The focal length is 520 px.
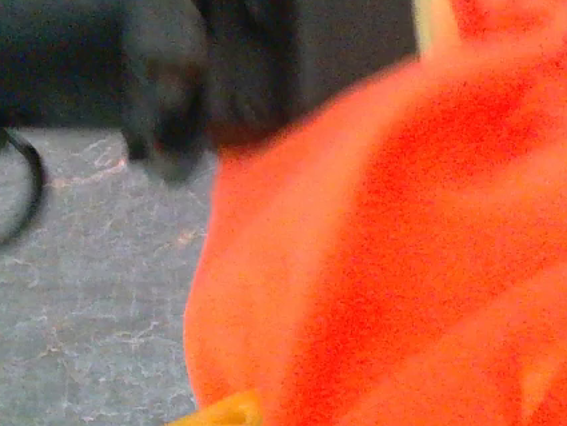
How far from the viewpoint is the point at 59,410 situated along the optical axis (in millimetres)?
421

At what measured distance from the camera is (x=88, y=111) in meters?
0.118

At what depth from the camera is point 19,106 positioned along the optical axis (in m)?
0.114

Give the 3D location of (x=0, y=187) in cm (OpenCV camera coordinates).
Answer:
(-29.7, -2.7, 54.0)

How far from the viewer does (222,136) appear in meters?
0.121

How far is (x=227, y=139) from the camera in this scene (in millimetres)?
122

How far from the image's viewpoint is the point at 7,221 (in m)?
0.520

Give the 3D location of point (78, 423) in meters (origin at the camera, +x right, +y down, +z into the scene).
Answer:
(-0.165, 0.169, 0.411)

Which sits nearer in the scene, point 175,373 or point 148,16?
point 148,16

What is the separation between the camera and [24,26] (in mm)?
103

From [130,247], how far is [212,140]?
35.6cm

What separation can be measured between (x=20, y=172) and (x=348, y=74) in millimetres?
506

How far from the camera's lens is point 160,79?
93mm

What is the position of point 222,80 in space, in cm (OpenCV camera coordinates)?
(-1.4, -2.9, 11.5)

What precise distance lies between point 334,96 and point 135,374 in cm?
35.2

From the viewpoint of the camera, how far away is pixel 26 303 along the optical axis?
1.552ft

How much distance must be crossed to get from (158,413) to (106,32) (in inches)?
13.65

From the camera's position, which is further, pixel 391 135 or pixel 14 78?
pixel 14 78

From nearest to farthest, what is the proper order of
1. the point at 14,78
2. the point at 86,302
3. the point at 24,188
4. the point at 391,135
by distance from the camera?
the point at 391,135 < the point at 14,78 < the point at 86,302 < the point at 24,188

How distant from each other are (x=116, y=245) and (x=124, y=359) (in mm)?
102

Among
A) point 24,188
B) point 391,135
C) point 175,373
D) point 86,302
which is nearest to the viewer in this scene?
point 391,135

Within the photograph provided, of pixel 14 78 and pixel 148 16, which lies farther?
pixel 14 78
